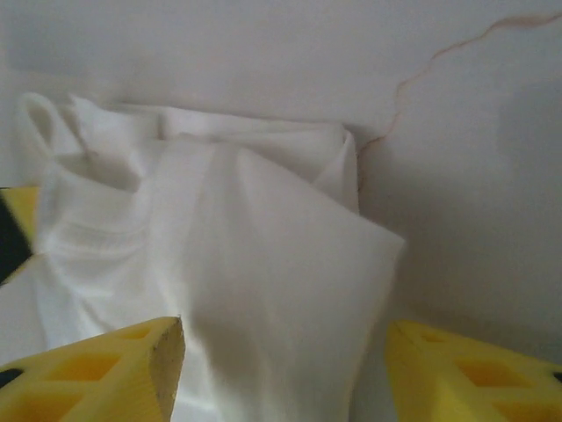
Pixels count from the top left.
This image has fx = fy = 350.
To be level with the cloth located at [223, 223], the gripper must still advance 2 centimetres.
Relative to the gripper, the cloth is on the left.
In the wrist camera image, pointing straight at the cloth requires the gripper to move up.
